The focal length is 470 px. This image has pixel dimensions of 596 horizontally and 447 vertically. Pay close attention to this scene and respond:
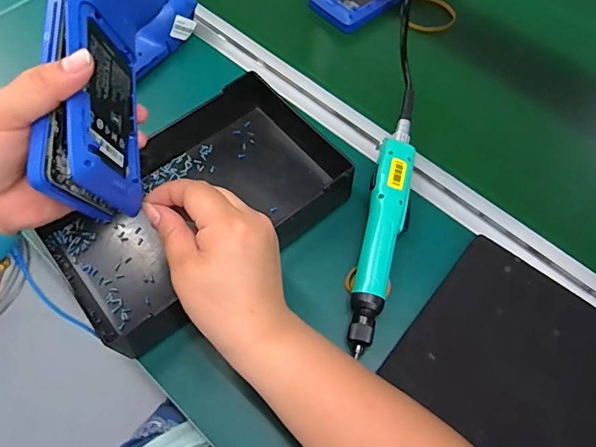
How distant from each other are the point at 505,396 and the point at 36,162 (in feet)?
1.219

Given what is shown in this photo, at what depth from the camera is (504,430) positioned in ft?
1.178

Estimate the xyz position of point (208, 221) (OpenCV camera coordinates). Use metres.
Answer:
(-0.056, -0.001, 0.303)

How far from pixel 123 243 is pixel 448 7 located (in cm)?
49.8

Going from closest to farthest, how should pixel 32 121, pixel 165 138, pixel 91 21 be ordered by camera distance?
pixel 32 121 → pixel 91 21 → pixel 165 138

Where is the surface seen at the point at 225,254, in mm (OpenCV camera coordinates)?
(-45, 19, 297)

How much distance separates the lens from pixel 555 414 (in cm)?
36.6

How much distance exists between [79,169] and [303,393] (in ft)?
0.623

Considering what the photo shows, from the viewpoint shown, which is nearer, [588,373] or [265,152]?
[588,373]

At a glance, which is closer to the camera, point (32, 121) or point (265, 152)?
point (32, 121)

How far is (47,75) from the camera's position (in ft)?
0.883

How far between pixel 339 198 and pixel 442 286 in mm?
130

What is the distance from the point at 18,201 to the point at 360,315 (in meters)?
0.263

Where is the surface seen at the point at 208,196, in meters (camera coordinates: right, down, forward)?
(-0.058, -0.018, 0.312)

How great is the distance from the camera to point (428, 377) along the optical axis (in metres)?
0.381

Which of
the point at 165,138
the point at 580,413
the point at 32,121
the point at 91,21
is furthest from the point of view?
the point at 165,138

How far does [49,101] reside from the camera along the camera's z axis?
27.5 cm

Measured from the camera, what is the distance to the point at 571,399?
37.3 cm

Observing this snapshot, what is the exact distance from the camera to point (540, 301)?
1.328 ft

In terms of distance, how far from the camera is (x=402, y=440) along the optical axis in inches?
11.27

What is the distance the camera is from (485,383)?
1.220 feet

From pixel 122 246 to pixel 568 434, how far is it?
16.35 inches

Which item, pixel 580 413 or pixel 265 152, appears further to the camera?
pixel 265 152
